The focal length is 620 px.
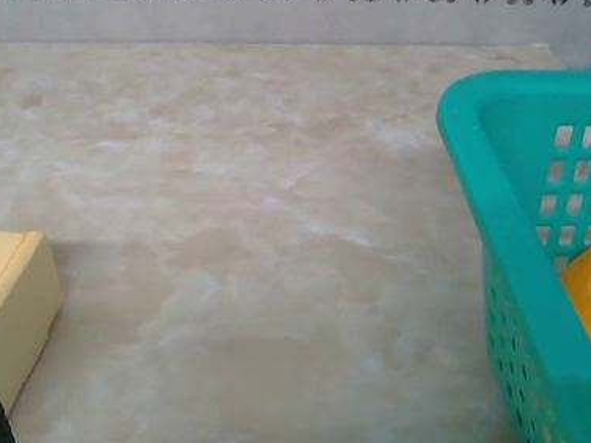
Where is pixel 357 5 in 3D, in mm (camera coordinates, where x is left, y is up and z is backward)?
(-45, 157, -443)

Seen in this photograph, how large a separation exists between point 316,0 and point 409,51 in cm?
7.9

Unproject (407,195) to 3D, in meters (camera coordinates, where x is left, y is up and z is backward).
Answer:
(-0.060, 0.014, -0.328)

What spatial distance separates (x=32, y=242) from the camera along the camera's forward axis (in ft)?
0.762

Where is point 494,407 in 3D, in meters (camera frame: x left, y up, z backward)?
(-0.075, -0.070, -0.234)

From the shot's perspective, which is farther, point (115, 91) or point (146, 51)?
point (146, 51)

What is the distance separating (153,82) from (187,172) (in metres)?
0.102

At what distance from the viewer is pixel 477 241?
0.303 m

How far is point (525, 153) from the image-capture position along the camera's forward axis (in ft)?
0.704

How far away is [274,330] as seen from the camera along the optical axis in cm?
25.8

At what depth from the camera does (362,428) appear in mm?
226

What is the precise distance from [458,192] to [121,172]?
0.182 m

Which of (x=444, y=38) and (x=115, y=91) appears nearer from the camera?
(x=115, y=91)

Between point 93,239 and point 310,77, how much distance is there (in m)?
0.196

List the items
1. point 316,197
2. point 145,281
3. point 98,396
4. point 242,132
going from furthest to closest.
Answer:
point 242,132, point 316,197, point 145,281, point 98,396

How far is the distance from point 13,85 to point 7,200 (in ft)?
0.395

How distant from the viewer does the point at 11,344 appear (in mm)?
219

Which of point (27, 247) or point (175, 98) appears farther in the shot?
point (175, 98)

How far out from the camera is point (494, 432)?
0.741ft

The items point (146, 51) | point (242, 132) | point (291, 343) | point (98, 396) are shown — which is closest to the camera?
point (98, 396)

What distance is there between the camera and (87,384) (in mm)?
236

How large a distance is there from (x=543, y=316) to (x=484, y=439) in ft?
0.345

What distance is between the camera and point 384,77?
1.395ft
